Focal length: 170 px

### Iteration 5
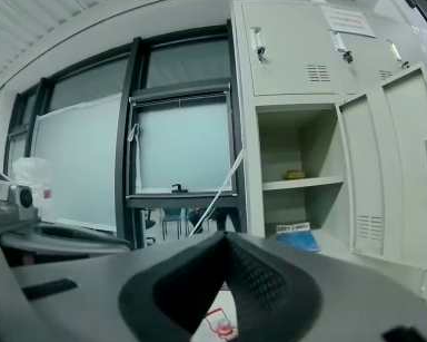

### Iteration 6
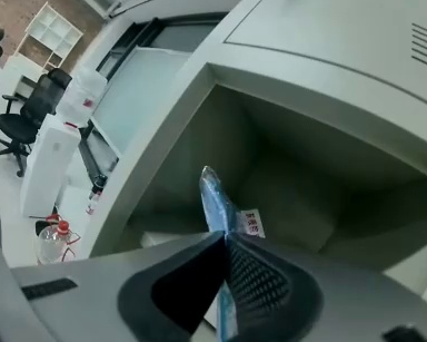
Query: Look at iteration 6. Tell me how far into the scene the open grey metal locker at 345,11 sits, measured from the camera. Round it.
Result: About 9 cm
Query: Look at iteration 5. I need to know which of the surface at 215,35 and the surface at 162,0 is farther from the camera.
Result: The surface at 215,35
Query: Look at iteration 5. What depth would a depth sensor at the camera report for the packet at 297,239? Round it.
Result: About 52 cm
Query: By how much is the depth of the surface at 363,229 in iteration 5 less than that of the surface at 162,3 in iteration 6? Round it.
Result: 132 cm
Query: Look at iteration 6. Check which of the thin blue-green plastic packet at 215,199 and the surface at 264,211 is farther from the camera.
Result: The surface at 264,211
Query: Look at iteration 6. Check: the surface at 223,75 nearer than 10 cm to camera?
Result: No
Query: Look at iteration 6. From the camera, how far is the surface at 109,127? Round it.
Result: About 181 cm
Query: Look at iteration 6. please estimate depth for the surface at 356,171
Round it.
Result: About 22 cm
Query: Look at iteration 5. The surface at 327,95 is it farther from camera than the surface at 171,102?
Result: No
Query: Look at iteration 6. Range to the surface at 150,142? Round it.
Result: About 16 cm
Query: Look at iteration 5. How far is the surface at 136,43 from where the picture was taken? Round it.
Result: About 133 cm
